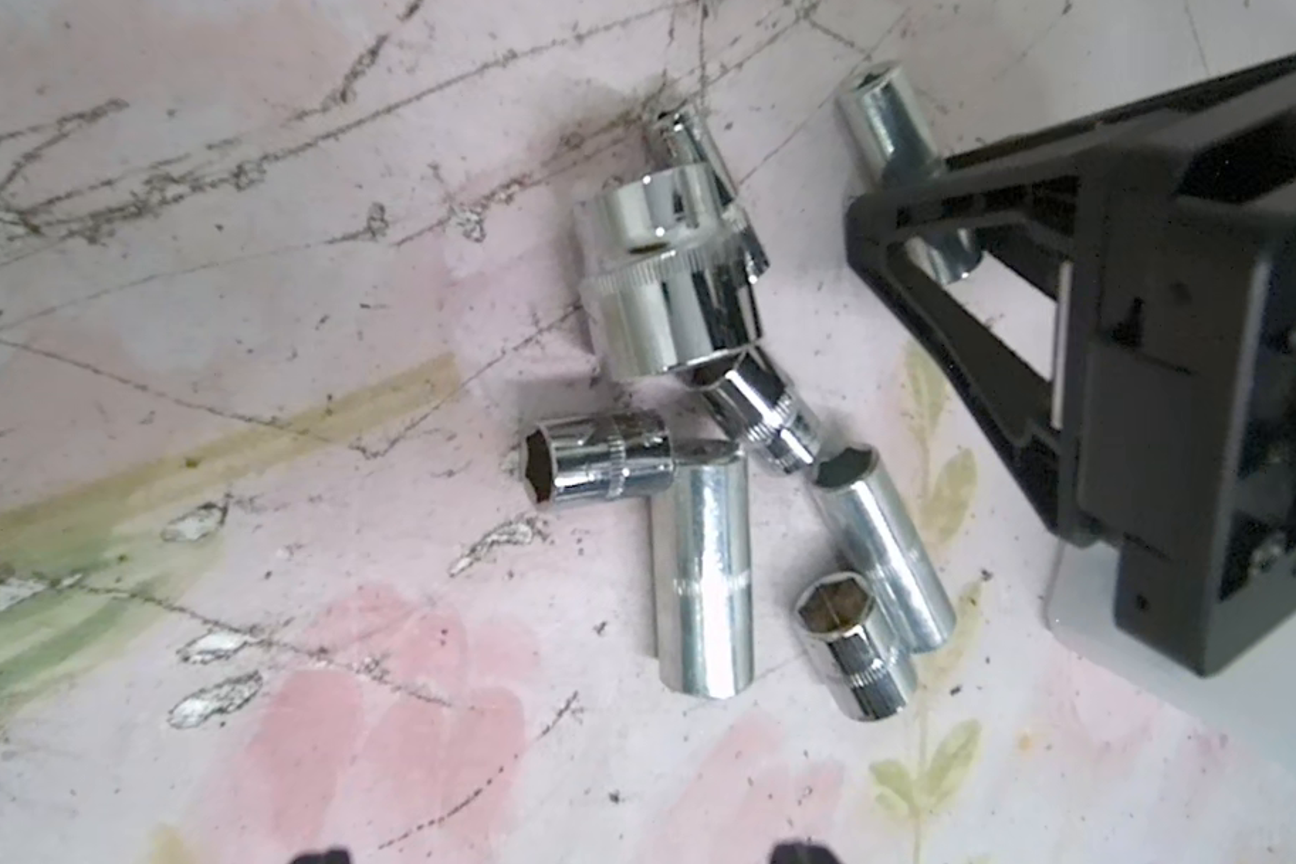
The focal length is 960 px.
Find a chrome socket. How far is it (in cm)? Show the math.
Pixel: (856, 497)
Endpoints: (833, 452), (934, 650)
Size in pixels = sqrt((934 - 833)**2 + (650 - 452)**2) = 222 px
Real size ~ 5.0 cm
Depth = focal length * real size / size in pixels = 960 * 5.0 / 222 = 21.6 cm
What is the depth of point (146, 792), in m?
0.164
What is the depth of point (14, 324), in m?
0.149
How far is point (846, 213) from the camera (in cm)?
21.2
